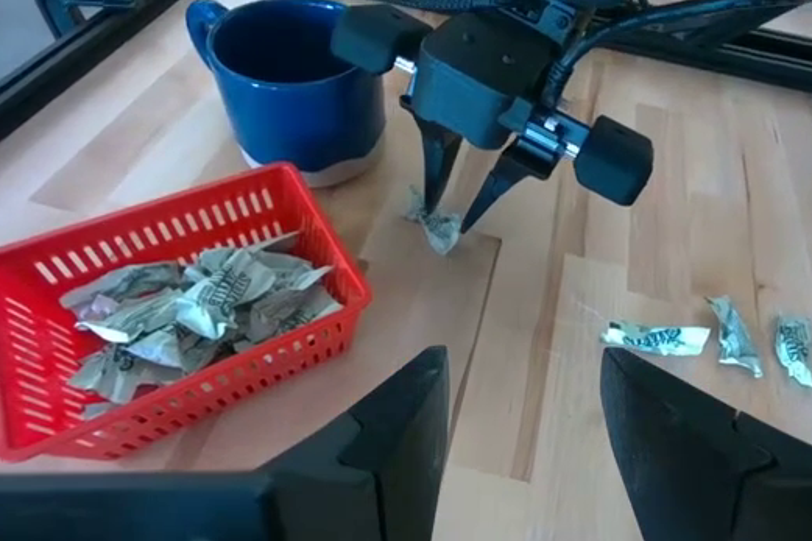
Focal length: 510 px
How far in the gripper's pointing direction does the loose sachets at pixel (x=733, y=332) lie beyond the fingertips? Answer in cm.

18.4 centimeters

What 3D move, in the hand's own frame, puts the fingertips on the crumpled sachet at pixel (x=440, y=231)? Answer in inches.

left: 1.5 inches, then down: 1.1 inches, then forward: 9.0 inches

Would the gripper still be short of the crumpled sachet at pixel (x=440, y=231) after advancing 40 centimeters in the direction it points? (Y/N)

N

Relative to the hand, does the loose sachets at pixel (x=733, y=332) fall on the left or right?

right

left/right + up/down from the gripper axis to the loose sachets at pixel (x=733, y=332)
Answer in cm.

right: 14.4 centimeters, then down: 8.0 centimeters

